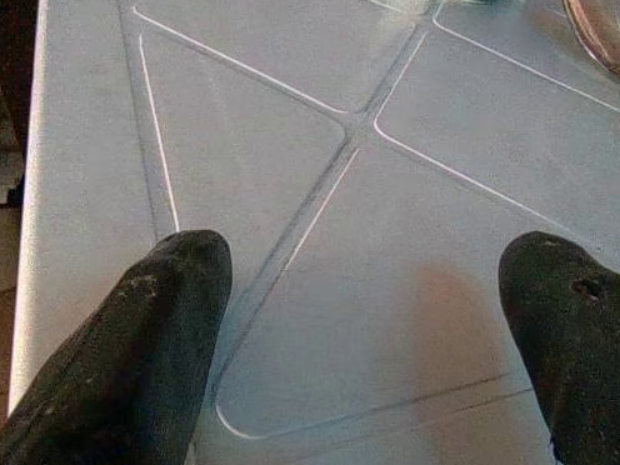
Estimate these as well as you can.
Pixel [40, 220] lies at roughly 119 mm from the camera.
The distance from the camera to pixel [564, 138] comes out to 191 mm.
The scene depth at pixel [225, 335] is 109 mm.
The vector from pixel [564, 138] to pixel [400, 425] has a length of 142 mm.
Between pixel [433, 330] and pixel [593, 185], the one that comes first in depth is pixel [433, 330].
The distance from pixel [433, 330] to pixel [593, 185] is 98 mm.
